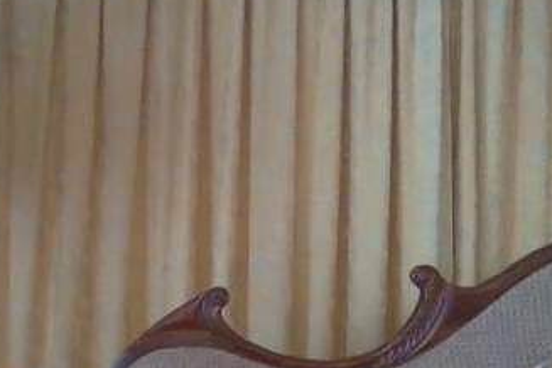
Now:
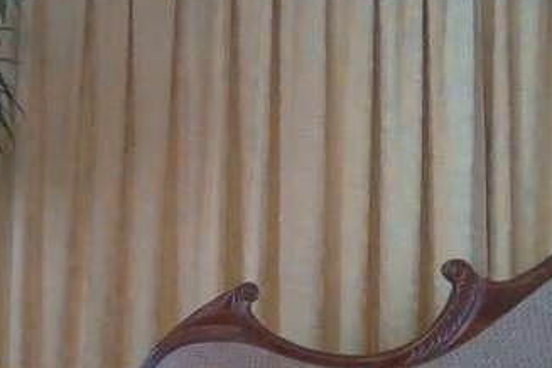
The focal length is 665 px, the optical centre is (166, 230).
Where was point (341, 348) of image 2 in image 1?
[310, 353]
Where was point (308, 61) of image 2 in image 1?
[279, 66]
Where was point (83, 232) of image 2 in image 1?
[51, 234]
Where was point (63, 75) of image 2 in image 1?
[32, 74]
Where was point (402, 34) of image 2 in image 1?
[372, 41]
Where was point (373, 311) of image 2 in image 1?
[342, 315]
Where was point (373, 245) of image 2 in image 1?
[342, 250]
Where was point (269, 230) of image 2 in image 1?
[239, 234]
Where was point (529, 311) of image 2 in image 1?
[495, 317]
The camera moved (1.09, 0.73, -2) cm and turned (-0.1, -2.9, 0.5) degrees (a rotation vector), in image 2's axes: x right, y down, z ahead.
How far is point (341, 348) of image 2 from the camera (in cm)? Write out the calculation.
In image 1: (310, 353)
Lens distortion: small
Corrected for the turn = (310, 353) rotated by (0.1, 2.9, -0.5) degrees = (347, 352)
Shift in x = 347 - 341 = 6 px, too small to triangulate
Depth ≈ 227.1 cm
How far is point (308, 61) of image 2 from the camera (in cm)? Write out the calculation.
In image 1: (279, 66)
Lens distortion: small
Corrected for the turn = (279, 66) rotated by (0.1, 2.9, -0.5) degrees = (313, 62)
Shift in x = 313 - 308 = 5 px, too small to triangulate
Depth ≈ 231.0 cm
